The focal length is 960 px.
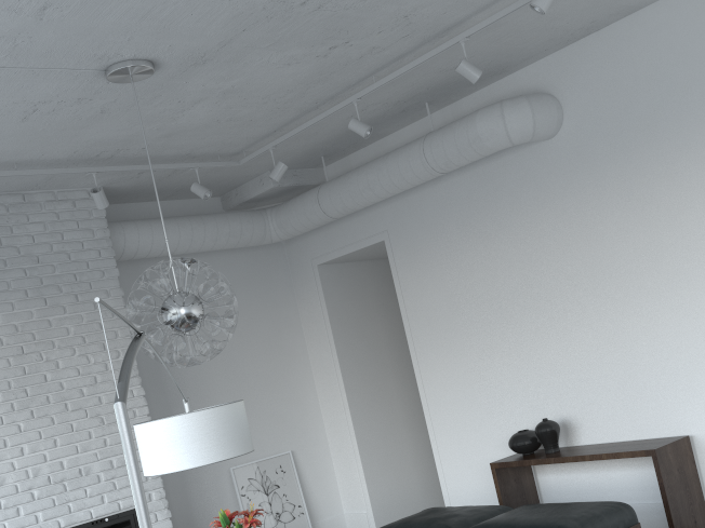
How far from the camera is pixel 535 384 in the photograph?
681 centimetres

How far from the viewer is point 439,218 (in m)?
7.36

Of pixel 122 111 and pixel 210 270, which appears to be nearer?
pixel 210 270

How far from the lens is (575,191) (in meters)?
6.38

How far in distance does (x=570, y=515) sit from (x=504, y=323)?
2154mm

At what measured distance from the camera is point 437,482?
8.91m

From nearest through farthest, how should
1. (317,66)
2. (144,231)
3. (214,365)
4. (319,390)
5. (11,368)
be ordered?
(317,66), (11,368), (144,231), (214,365), (319,390)

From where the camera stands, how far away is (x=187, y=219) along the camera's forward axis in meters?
7.81

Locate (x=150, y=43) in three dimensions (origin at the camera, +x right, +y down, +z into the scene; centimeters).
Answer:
(-97, -106, 468)

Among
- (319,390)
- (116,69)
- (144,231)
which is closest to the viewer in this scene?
(116,69)

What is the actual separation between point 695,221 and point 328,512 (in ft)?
14.4

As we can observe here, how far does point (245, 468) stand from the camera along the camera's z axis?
811 centimetres

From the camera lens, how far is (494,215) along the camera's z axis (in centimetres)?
694

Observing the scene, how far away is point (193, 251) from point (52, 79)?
3131 millimetres

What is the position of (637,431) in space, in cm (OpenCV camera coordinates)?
(186, 109, 619)

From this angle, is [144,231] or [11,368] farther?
[144,231]

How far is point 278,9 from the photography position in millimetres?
4609

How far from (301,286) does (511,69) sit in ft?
10.2

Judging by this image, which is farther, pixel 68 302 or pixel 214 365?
pixel 214 365

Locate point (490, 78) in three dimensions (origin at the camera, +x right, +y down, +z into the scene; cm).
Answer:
(95, -128, 669)

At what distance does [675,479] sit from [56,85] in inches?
163

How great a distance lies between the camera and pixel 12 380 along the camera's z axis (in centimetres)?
650

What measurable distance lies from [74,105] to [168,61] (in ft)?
2.29
